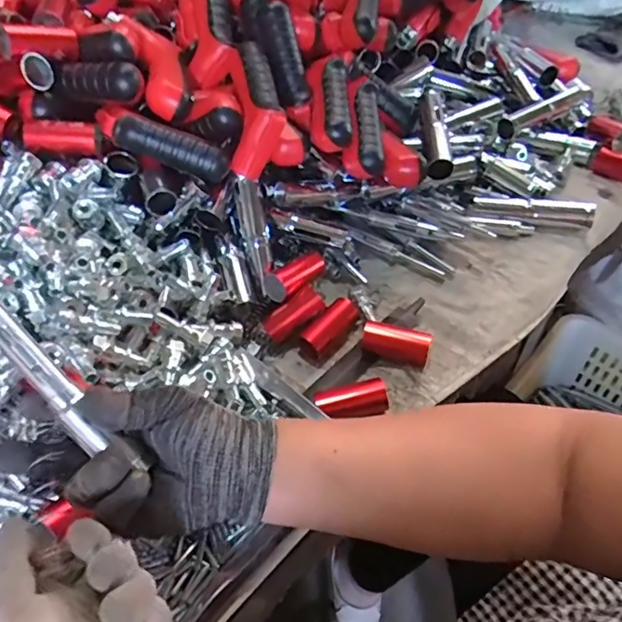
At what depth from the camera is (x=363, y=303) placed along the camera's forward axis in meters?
0.53

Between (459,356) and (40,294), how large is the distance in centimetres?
36.8

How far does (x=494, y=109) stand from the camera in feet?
2.15

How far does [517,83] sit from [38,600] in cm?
76.9

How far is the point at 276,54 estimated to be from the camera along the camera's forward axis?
21.44 inches

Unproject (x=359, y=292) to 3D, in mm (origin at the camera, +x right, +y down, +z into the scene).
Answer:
(49, -19, 542)

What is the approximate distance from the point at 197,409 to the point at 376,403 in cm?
18.1

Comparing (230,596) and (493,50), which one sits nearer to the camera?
(230,596)

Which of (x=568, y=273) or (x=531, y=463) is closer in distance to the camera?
(x=531, y=463)

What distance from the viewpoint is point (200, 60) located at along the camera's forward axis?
1.912ft

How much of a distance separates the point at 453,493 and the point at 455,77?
0.61m

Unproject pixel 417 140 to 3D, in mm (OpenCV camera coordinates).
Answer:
(120, -192, 599)

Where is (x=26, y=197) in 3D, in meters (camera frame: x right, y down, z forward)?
(-0.253, -0.101, 0.474)

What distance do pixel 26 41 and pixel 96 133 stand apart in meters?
0.10

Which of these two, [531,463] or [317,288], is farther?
[317,288]

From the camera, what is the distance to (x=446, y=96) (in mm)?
743

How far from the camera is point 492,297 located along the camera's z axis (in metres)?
0.54

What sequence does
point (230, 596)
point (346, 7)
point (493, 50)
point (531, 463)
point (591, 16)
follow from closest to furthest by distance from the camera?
point (531, 463) < point (230, 596) < point (346, 7) < point (493, 50) < point (591, 16)

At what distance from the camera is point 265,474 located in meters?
0.32

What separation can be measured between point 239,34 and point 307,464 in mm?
512

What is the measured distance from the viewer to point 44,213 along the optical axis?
471 millimetres

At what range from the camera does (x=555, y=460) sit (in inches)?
12.24

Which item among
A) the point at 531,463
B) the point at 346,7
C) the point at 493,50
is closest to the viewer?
the point at 531,463
